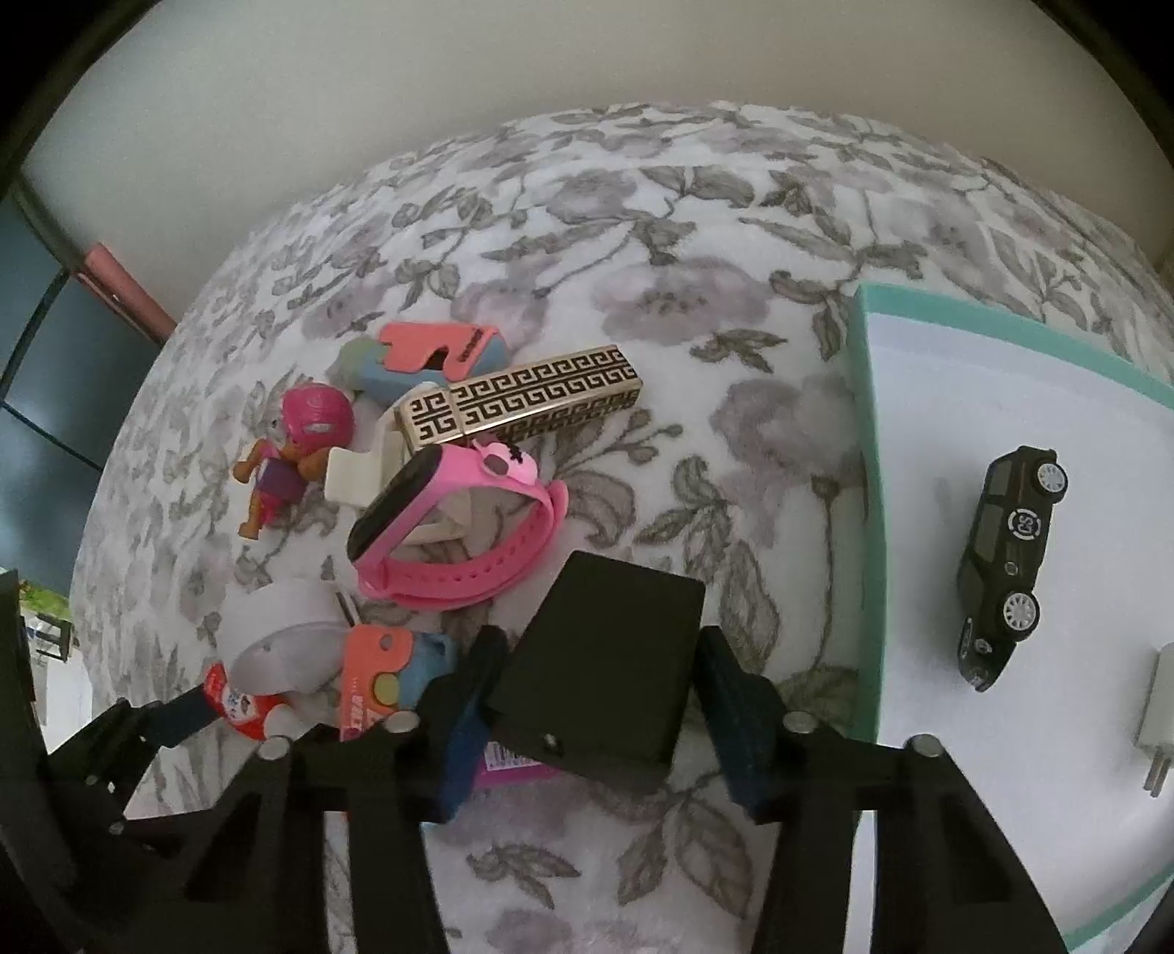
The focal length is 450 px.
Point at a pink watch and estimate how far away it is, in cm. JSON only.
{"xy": [438, 468], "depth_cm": 10.8}
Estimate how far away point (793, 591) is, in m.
0.12
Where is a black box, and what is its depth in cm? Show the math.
Pixel: (593, 687)
Edges: (516, 648), (688, 691)
Size in pixels = sqrt((688 - 516)^2 + (691 - 648)^2) = 177 px
Physical size ≈ 4.0 cm
Distance from the camera = focal length * physical size / size in pixels = 450 * 4.0 / 177 = 10.2 cm
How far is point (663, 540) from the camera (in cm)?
13.9
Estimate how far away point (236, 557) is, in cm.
18.8
